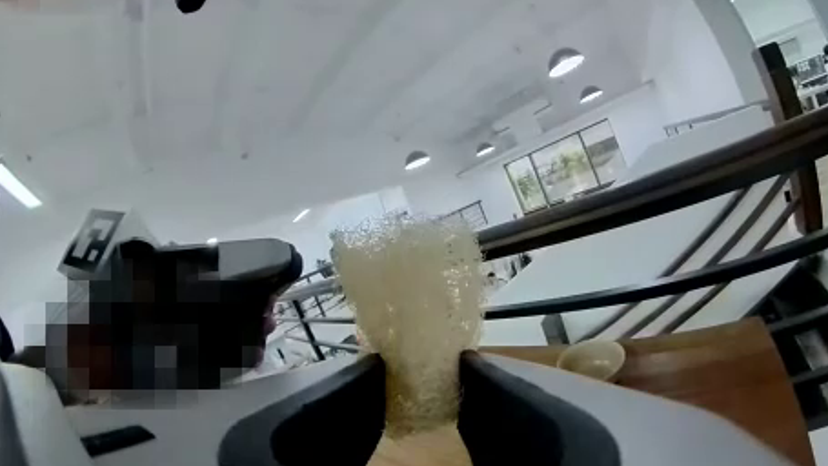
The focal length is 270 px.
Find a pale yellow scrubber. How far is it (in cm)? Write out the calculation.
Position in the image: (412, 277)
Opposite edges: (362, 336), (483, 298)
Span in pixels = √((483 − 362)² + (336 − 298)²) = 127 px
True span ≈ 5.2 cm
Depth = focal length × true span / span in pixels = 270 × 5.2 / 127 = 11.1 cm
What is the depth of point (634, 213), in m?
0.459
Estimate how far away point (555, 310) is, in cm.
62.9
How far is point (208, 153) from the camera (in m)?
3.834
